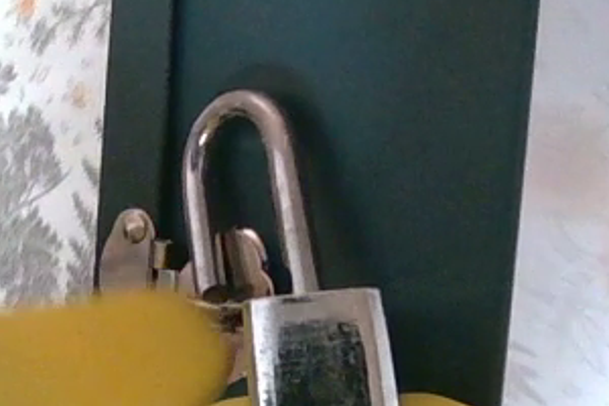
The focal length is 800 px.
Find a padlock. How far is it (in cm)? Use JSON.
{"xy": [323, 392], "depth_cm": 7.4}
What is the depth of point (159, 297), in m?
0.107
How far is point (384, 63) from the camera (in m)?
0.102
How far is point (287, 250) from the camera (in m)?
0.097
